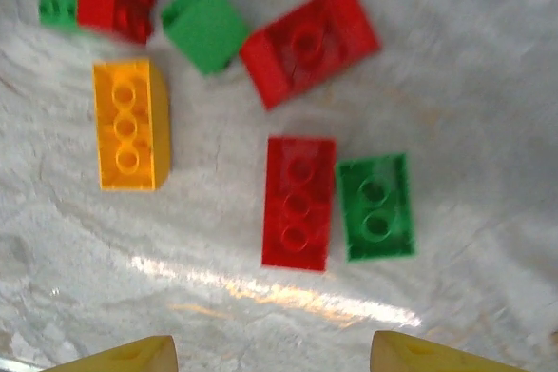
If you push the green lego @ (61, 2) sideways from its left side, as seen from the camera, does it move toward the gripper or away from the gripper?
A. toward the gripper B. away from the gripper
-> A
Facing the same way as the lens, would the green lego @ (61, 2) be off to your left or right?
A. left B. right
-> A
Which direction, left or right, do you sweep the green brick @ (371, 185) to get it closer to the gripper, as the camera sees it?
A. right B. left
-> B
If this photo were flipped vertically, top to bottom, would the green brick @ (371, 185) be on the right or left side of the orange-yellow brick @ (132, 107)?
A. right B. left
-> A
